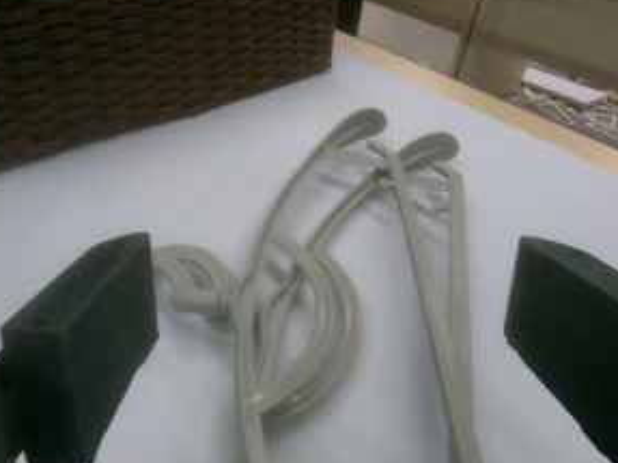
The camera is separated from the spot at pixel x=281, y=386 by 20.9 centimetres.
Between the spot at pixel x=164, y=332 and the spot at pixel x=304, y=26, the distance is 34.3 centimetres.
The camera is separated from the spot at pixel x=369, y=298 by 27.7 centimetres.
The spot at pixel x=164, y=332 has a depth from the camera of 24.3 centimetres.
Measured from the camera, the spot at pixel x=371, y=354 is 24.7 centimetres away.
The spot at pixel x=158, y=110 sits 38.8 centimetres from the camera.
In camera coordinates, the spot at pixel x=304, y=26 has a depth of 46.1 centimetres.
